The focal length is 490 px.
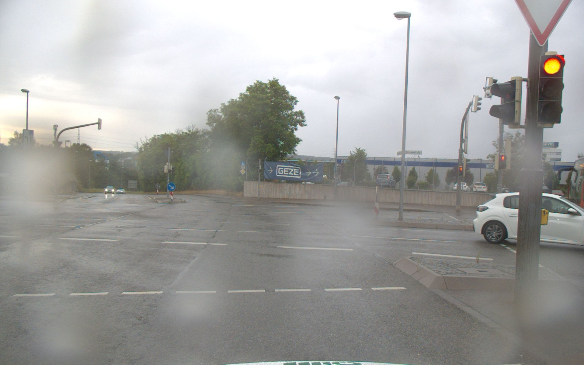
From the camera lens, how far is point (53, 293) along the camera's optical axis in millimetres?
6642

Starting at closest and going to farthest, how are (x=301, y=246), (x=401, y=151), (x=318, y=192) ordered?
1. (x=301, y=246)
2. (x=401, y=151)
3. (x=318, y=192)

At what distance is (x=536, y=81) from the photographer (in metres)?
6.32

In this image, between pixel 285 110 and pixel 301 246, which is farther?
pixel 285 110

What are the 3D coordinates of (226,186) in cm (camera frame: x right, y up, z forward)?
(-859, -79, 5987)

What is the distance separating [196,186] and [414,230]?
62723 mm

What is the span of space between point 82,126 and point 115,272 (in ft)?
120

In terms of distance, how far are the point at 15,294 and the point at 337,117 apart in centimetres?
3396

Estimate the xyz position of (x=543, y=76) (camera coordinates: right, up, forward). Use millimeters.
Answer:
(3088, 1228, 6151)

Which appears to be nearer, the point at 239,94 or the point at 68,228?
the point at 68,228

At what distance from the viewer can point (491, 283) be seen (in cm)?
741

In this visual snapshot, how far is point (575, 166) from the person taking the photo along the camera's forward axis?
73.8ft

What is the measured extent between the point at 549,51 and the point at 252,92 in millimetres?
43839

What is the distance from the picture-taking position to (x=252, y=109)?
152 feet

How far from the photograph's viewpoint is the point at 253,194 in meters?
46.1

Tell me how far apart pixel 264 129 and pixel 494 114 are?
47487 mm

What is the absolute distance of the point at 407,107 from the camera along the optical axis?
1990cm

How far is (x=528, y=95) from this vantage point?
20.9 ft

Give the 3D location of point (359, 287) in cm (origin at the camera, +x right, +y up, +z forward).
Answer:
(92, -150, 716)

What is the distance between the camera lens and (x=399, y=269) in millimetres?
8547

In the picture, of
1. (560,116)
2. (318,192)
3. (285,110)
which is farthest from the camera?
(285,110)

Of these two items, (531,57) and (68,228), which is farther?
(68,228)

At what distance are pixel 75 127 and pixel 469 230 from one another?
36.3m
